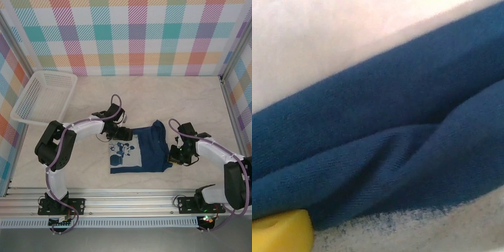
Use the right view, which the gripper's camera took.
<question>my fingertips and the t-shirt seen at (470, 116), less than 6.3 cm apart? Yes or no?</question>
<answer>Yes</answer>
